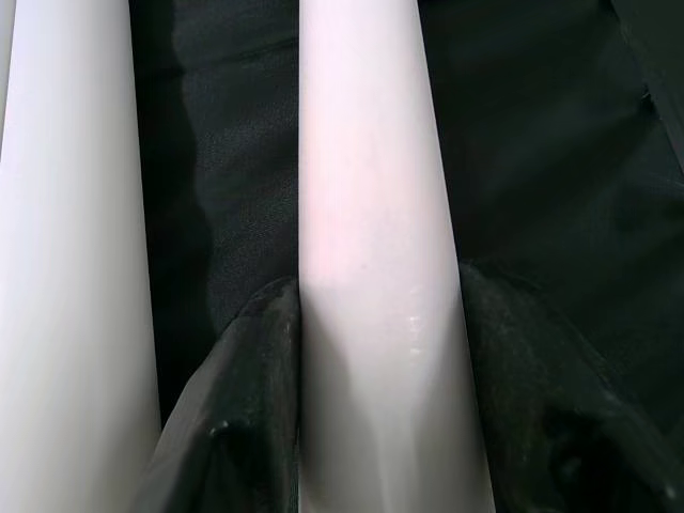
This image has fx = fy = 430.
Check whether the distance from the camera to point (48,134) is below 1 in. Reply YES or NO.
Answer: NO
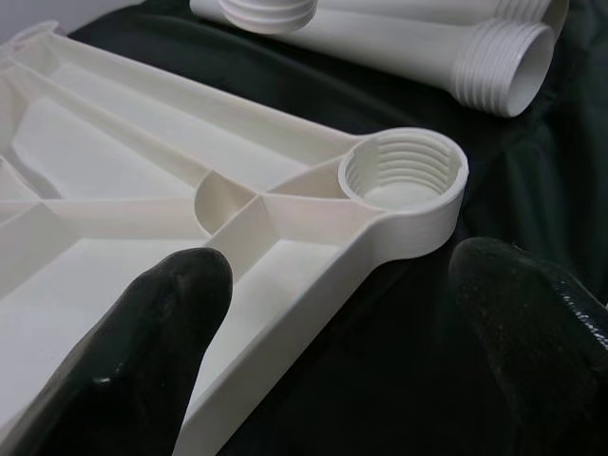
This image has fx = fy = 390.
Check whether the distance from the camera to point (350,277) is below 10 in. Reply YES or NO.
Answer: YES
